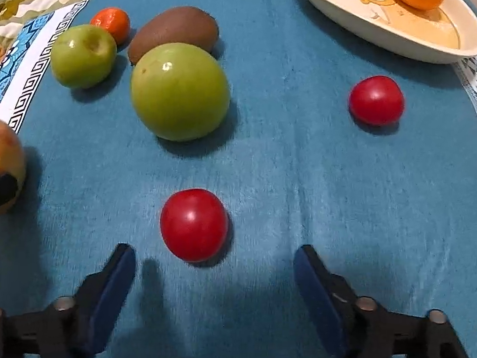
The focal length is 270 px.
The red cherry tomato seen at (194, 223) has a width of 1.2 inches.
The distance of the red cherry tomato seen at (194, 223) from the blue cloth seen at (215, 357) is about 2.7 inches.
